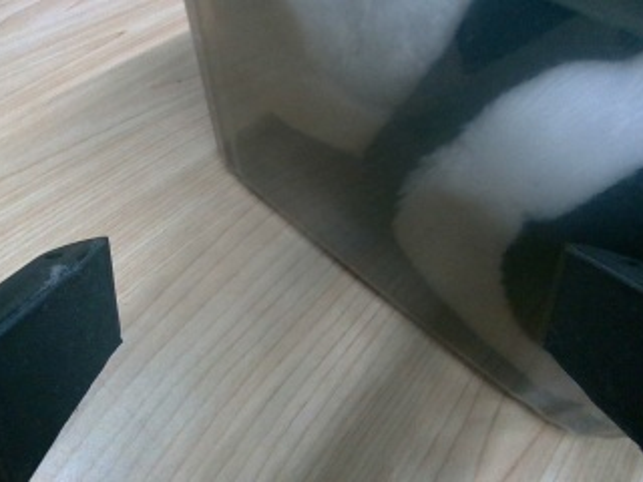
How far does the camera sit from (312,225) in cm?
17.6

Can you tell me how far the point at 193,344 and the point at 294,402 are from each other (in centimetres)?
4.0

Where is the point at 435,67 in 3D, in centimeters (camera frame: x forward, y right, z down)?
(8.8, 2.2, -3.5)

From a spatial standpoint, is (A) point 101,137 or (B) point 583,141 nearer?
(B) point 583,141

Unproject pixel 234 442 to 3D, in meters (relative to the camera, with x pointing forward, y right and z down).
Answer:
(0.134, -0.027, 0.063)

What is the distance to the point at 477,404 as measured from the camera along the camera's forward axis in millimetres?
151

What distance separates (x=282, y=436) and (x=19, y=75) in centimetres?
23.4

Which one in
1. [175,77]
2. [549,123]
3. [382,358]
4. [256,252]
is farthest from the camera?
[175,77]

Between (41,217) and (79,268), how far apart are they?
12.9cm

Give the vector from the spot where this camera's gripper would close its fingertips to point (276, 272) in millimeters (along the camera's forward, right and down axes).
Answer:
(58, -19, 5)

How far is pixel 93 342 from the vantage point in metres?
0.075

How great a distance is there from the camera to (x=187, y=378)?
0.471 feet

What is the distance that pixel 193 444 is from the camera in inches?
5.20

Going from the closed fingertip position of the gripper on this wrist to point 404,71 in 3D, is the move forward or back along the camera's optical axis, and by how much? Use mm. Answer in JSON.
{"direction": "back", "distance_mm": 21}

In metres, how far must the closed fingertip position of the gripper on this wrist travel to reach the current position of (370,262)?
0.052

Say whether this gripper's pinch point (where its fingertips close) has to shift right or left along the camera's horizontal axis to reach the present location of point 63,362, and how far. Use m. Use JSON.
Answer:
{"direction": "left", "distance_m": 0.042}

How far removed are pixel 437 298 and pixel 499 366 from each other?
1.16 inches

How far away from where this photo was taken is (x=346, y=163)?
0.428ft

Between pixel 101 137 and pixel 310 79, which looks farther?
pixel 101 137

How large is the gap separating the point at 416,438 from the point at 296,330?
5.3cm

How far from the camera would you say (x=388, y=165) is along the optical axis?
0.114 meters

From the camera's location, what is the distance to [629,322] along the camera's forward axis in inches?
3.01

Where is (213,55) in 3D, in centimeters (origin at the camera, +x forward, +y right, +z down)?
(15.3, -3.9, -6.6)

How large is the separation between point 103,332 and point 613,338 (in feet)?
0.301

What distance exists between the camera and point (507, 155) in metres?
0.089

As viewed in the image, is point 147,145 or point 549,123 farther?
point 147,145

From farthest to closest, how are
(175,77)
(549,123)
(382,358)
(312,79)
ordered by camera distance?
1. (175,77)
2. (382,358)
3. (312,79)
4. (549,123)
